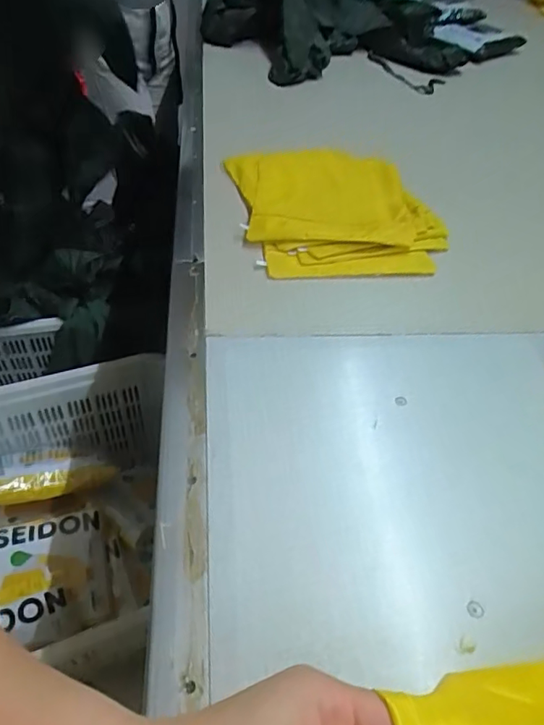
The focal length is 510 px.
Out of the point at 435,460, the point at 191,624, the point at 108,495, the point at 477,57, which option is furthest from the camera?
the point at 477,57

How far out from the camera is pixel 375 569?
477 mm

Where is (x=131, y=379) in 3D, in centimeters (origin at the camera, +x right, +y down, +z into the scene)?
(-33.1, 4.0, 121.2)

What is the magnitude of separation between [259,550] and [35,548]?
0.72m

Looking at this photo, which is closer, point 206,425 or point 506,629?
point 506,629

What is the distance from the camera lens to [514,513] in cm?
53.4

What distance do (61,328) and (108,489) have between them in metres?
0.41

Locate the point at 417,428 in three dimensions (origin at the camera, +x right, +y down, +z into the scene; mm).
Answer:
(171, 78, 603)

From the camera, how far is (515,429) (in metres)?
0.62

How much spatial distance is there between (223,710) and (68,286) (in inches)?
50.82

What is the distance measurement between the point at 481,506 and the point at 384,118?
1286 mm

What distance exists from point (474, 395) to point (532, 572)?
22.7 centimetres

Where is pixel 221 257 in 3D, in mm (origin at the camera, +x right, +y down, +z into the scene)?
(-81, -166, 812)

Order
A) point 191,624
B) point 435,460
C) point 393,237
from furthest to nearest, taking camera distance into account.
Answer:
point 393,237
point 435,460
point 191,624

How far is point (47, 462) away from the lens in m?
1.07

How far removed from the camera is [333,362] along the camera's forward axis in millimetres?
664

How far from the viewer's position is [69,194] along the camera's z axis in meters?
1.53

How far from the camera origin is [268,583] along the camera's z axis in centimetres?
45.9

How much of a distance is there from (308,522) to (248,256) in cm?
45.5

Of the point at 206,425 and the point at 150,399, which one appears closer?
the point at 206,425

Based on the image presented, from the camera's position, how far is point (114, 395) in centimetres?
122.5

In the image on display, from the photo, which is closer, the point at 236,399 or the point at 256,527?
the point at 256,527

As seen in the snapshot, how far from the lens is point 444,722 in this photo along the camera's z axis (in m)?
0.21
